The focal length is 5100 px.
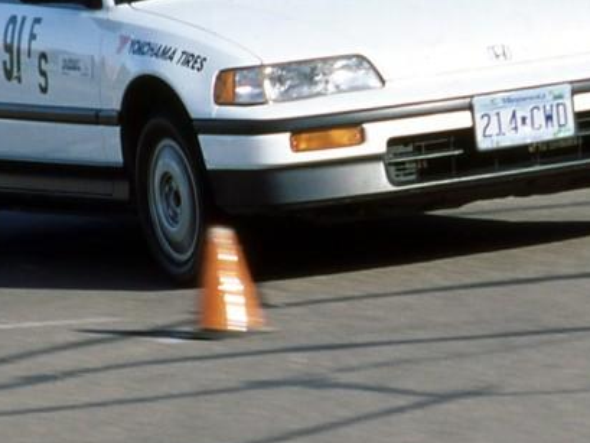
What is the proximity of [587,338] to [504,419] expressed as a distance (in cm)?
182

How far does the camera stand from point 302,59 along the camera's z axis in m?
16.8

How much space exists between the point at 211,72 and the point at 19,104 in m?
2.64

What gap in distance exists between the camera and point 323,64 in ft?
55.1

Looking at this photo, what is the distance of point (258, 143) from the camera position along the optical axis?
1670 centimetres

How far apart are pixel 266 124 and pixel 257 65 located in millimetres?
234

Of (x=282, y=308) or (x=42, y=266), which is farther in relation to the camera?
(x=42, y=266)

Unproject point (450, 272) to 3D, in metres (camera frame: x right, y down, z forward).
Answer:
(0.53, 0.17, 17.48)

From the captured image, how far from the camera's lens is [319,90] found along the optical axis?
1676 centimetres

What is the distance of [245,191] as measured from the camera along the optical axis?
55.2 feet

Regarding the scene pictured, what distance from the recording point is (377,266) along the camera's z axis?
18049 millimetres

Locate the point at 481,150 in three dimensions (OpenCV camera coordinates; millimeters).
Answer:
(616, -234, 16868)

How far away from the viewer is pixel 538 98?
668 inches

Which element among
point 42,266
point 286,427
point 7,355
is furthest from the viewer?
point 42,266

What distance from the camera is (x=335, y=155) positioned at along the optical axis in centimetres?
1669

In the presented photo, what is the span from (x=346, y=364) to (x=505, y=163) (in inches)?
89.4

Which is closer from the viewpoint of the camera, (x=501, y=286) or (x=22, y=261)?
(x=501, y=286)

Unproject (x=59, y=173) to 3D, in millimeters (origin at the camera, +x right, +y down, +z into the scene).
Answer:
(-883, -179, 19150)

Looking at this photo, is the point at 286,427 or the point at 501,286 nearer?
the point at 286,427

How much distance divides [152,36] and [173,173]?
1.59 feet

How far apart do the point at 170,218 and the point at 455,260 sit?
1.01 metres

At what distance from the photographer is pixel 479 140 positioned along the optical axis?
1685 cm

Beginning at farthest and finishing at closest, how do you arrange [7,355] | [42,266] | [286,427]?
[42,266] > [7,355] > [286,427]
